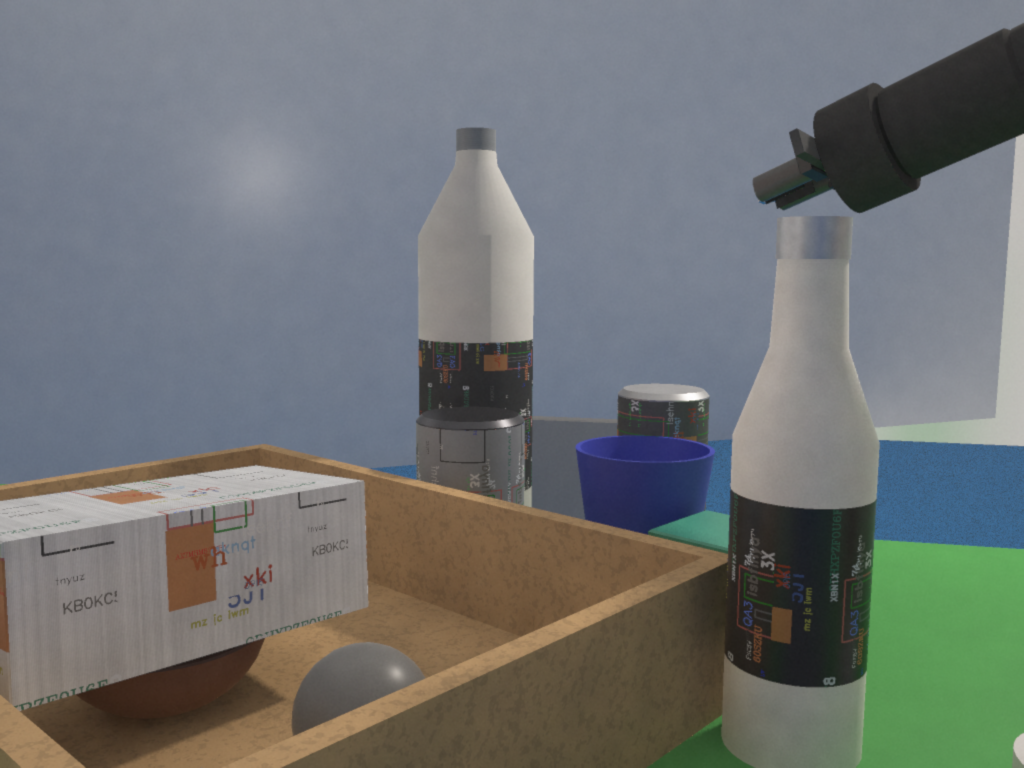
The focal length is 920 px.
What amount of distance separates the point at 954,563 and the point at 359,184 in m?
3.451

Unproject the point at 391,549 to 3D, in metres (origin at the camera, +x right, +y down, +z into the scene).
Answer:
(-0.077, 0.106, 0.592)

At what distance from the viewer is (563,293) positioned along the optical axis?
426.3 cm

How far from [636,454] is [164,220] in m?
3.325

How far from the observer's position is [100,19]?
11.153 ft

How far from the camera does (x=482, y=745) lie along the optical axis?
31.2cm

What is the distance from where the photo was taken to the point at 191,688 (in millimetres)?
406

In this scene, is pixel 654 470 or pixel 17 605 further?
pixel 654 470

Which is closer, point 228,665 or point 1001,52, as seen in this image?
point 228,665

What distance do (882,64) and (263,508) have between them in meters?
5.152

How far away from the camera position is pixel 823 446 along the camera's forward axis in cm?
36.6

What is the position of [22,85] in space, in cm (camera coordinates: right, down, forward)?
(-176.5, -107.6, 332.8)

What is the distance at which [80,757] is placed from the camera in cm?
39.1

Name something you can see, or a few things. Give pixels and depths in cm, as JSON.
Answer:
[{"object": "bottle", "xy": [802, 522], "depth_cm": 37.0}]

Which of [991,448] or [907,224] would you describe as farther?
[907,224]

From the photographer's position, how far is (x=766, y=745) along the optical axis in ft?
1.271

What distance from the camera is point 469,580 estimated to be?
0.546m

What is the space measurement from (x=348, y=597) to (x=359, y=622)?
0.320ft
